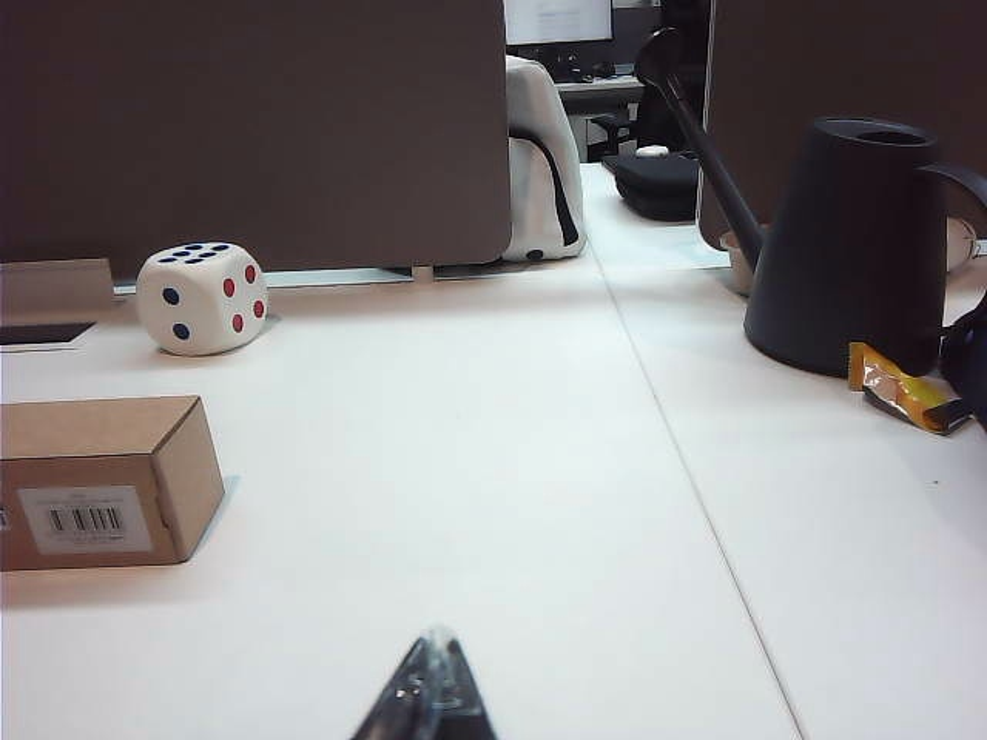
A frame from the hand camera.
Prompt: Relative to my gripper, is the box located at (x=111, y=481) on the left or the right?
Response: Hmm, left.

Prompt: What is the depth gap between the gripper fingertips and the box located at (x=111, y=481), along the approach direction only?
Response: 7.9 inches along the approach axis.

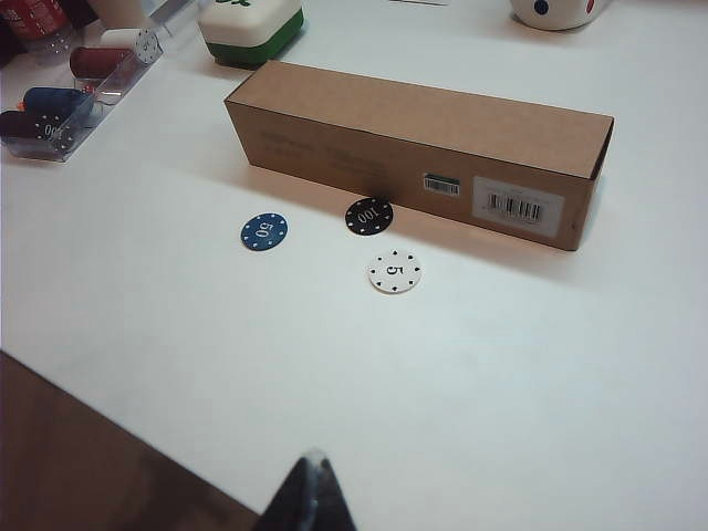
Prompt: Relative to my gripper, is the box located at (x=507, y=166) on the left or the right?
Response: Hmm, right.

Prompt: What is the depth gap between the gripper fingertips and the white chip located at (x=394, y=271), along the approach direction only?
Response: 9.7 inches along the approach axis.

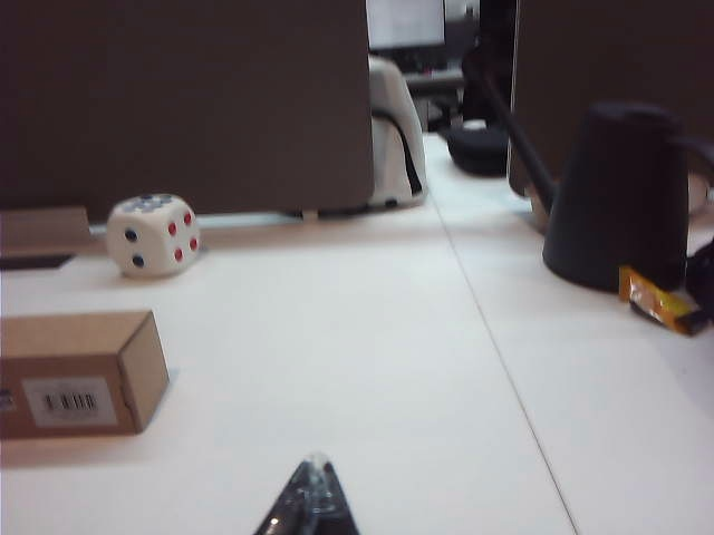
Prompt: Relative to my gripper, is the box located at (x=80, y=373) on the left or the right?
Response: Hmm, left.

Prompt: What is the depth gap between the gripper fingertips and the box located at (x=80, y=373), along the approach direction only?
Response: 7.7 inches along the approach axis.

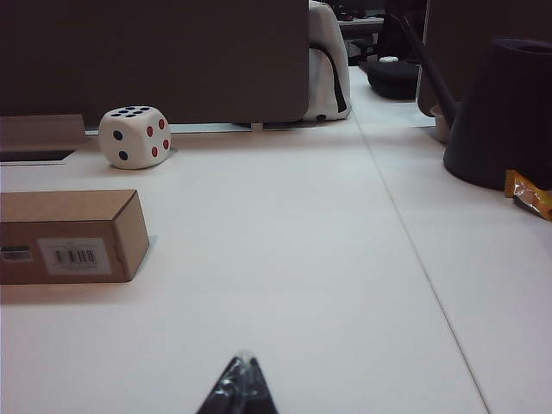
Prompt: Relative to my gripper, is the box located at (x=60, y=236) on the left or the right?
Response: Hmm, left.

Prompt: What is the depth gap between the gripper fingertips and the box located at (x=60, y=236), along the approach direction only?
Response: 8.6 inches along the approach axis.

